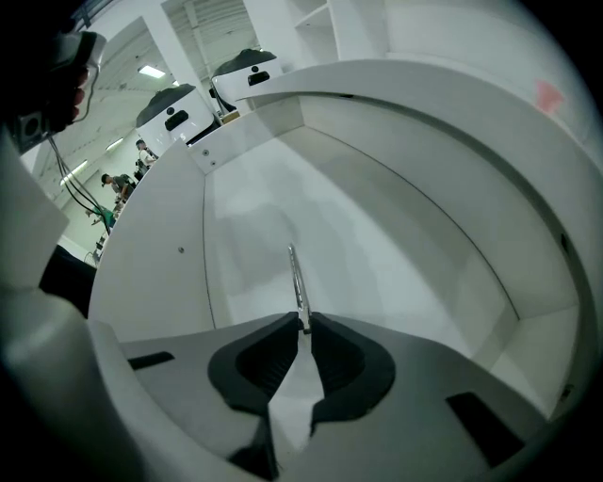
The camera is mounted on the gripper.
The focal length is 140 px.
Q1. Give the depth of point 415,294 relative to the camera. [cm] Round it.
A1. 10 cm

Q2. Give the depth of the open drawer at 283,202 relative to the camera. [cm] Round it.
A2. 19 cm

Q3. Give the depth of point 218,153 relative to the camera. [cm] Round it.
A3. 27 cm

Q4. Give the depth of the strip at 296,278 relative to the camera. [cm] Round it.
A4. 13 cm

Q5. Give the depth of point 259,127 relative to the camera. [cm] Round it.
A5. 27 cm

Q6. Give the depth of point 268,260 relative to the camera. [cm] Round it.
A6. 15 cm

